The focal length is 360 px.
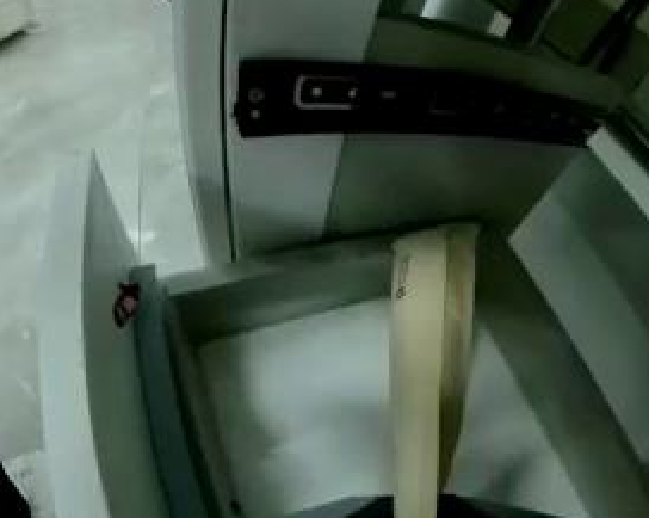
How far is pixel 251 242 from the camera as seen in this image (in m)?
0.209

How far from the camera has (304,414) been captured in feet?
0.679

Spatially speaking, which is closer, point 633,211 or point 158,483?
point 158,483

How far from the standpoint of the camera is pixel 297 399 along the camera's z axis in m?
0.212

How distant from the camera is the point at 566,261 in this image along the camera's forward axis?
1.332ft

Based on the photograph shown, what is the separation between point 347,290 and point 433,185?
8.7 cm

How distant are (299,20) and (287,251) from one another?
0.123 m

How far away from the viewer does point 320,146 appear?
17.0cm

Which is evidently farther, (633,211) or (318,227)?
(633,211)

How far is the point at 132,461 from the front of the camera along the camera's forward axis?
102 mm

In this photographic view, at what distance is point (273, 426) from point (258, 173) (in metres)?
0.138

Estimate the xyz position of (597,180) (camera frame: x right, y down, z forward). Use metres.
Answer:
(0.352, -0.119, 0.393)

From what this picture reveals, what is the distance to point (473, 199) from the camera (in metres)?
0.233

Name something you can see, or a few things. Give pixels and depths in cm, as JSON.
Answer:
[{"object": "drawer", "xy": [285, 416], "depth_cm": 20.5}, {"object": "long flat tan strip", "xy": [428, 402], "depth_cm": 10.2}]

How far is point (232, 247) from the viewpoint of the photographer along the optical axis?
213 millimetres

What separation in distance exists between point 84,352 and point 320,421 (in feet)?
0.466

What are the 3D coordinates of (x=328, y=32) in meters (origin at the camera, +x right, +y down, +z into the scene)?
(-0.002, -0.083, 0.128)

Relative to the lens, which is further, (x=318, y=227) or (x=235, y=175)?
(x=318, y=227)
